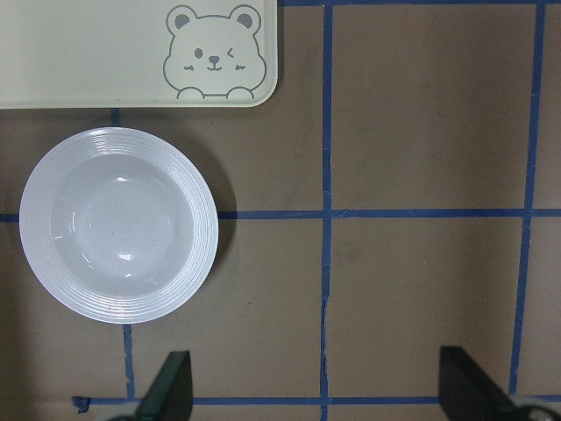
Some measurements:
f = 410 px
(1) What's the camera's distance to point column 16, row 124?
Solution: 47.1 centimeters
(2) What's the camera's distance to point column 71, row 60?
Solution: 45.7 centimeters
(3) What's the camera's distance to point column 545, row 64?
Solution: 45.5 centimeters
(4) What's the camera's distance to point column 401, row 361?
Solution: 50.7 centimeters
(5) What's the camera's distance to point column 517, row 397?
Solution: 51.3 centimeters
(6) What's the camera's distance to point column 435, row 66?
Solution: 45.7 centimeters
